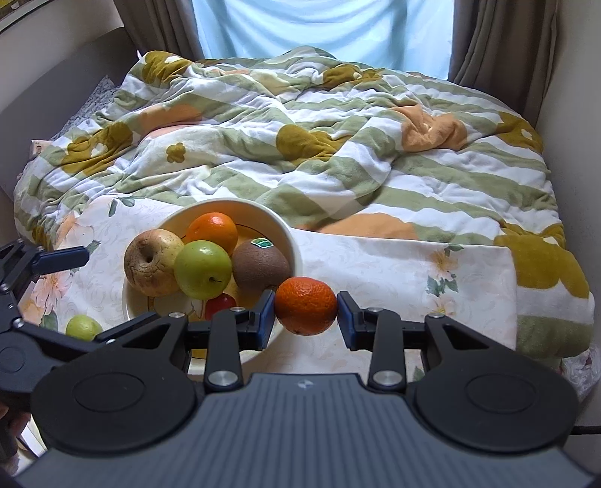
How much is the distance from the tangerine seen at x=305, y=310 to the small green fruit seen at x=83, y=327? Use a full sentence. The distance of the tangerine seen at x=305, y=310 from the small green fruit seen at x=83, y=327 is about 26.1 cm.
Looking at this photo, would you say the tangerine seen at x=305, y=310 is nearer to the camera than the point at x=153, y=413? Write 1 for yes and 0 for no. 0
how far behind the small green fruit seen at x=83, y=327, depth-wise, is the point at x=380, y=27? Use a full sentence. Seen from the camera, the point at x=380, y=27 lies further off than the small green fruit seen at x=83, y=327 by about 77.1 cm.
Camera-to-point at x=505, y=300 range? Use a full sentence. In this image, the depth of the point at x=505, y=300 is roughly 22.3 cm.
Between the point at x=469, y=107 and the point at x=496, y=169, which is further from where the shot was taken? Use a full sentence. From the camera's viewpoint, the farther of the point at x=496, y=169 and the point at x=469, y=107 is the point at x=469, y=107.
